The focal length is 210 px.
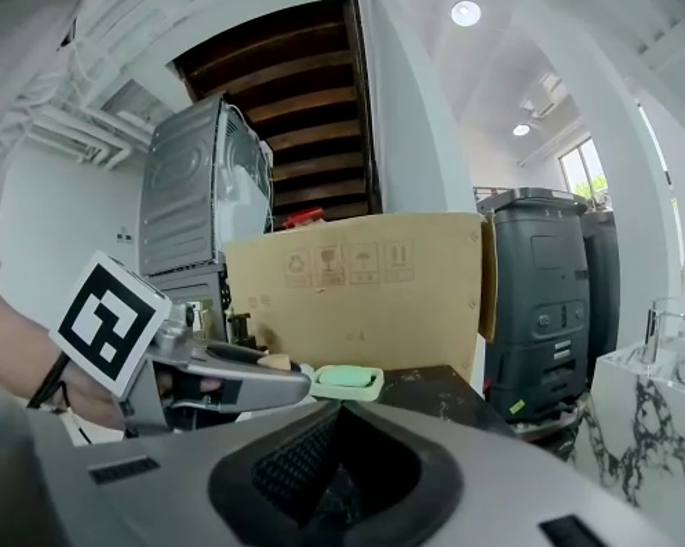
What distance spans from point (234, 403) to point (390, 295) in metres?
0.30

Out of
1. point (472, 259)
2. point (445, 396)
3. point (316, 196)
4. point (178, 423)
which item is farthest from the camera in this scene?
point (316, 196)

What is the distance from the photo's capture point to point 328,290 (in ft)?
1.23

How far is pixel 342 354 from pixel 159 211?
99.5 cm

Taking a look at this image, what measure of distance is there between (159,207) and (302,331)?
36.23 inches

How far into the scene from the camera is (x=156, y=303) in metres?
0.10

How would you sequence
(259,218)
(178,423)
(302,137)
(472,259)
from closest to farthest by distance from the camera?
1. (178,423)
2. (472,259)
3. (259,218)
4. (302,137)

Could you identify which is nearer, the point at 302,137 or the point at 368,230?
the point at 368,230

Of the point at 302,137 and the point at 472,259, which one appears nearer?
the point at 472,259

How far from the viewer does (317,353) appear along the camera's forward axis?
1.277 ft

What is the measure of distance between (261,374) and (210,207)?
2.663ft

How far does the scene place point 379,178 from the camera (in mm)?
2144

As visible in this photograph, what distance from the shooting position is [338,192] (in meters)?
2.02

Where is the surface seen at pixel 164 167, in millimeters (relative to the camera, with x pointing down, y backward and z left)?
(-516, -750, 811)

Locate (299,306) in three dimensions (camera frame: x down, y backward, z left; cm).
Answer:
(6.2, -38.6, 8.1)

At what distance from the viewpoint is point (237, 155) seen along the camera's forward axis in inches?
34.50

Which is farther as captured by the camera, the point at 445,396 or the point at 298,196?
the point at 298,196

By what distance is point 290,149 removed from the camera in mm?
1644

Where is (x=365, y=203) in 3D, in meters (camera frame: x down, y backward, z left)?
(-0.756, -2.198, -0.250)

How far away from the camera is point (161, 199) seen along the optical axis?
0.74 metres

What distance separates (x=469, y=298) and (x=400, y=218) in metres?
0.19

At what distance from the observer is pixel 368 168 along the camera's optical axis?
1803mm

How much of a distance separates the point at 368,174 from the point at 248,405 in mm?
2026
